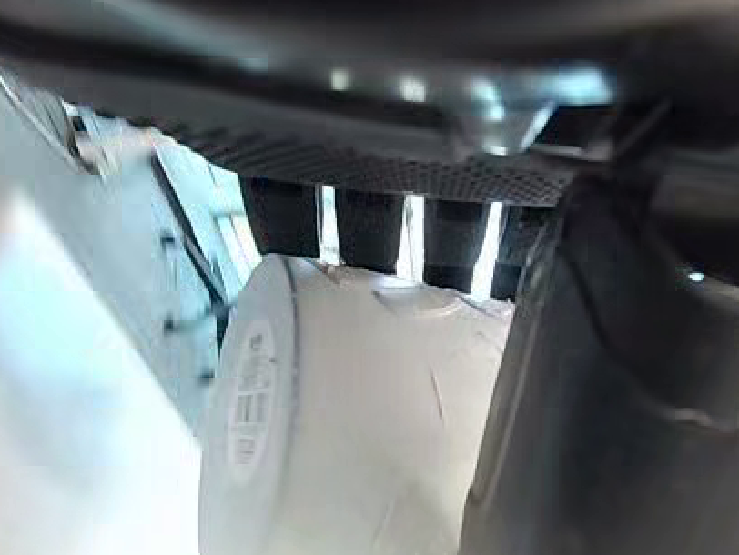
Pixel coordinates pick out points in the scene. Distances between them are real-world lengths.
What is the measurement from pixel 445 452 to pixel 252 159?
5.6 centimetres

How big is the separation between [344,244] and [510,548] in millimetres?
92

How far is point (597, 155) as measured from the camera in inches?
2.38

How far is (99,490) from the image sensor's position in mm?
139

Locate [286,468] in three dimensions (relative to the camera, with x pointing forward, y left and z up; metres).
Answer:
(0.090, 0.013, -0.031)

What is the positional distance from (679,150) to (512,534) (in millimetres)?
46

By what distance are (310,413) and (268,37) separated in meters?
0.059

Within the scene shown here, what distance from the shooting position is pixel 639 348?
48 millimetres

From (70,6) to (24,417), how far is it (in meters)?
0.099

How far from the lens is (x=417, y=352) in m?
0.102

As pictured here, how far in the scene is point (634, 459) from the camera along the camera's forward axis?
49 mm

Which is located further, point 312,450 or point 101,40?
point 312,450

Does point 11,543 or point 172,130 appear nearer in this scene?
point 172,130

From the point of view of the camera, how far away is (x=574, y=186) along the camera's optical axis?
61mm

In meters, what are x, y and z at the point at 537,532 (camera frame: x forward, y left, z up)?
(0.057, -0.018, -0.028)

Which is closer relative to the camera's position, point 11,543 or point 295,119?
point 295,119

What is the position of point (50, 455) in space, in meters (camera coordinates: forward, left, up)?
(0.129, 0.068, -0.039)

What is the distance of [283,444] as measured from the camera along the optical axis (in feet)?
0.303

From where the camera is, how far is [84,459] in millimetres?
136

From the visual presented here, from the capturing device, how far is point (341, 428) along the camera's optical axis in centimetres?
9.3

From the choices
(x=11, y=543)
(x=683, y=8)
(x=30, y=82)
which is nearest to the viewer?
(x=683, y=8)

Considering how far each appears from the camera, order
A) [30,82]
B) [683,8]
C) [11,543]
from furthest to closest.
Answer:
[11,543] > [30,82] > [683,8]
